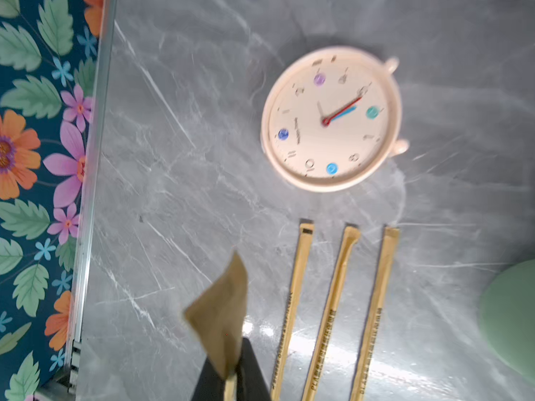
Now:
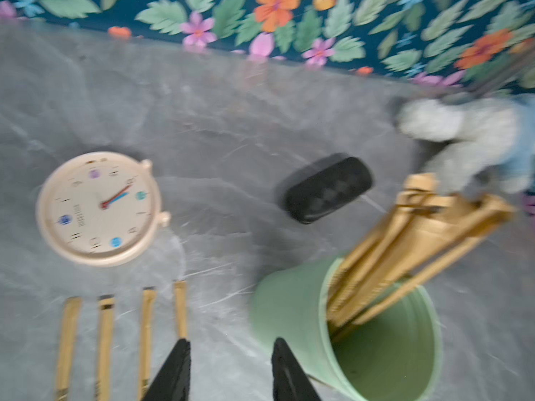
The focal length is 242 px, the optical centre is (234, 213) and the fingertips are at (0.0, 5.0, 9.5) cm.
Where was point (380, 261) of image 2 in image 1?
out of view
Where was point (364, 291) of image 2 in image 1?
out of view
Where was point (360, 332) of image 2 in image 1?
out of view
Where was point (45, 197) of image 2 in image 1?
[269, 106]
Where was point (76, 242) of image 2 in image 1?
[291, 161]
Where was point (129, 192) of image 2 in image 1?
[358, 107]
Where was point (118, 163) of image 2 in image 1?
[350, 64]
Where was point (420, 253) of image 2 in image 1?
out of view
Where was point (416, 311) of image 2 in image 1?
out of view
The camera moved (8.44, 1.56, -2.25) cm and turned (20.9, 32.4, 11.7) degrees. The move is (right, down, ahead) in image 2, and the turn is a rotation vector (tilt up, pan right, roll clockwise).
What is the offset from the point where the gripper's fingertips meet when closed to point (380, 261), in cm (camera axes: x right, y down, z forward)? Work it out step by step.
In image 1: out of view, so can't triangulate
Depth ≈ 17.3 cm
Right of the camera ≈ 10.5 cm
Down from the camera ≈ 3.2 cm
From the fingertips = (right, down, depth) - fingertips = (10.5, 3.2, 17.3) - (0.0, 5.0, 9.5) = (10.5, -1.8, 7.8) cm
If I closed now, would that point be between the fingertips? no
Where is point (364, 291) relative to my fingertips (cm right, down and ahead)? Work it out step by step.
In image 1: out of view, so can't triangulate
Depth ≈ 19.5 cm
Right of the camera ≈ 10.5 cm
Down from the camera ≈ 6.0 cm
From the fingertips = (right, down, depth) - fingertips = (10.5, 6.0, 19.5) - (0.0, 5.0, 9.5) = (10.5, 1.0, 10.0) cm
If I closed now, would that point be between the fingertips? no
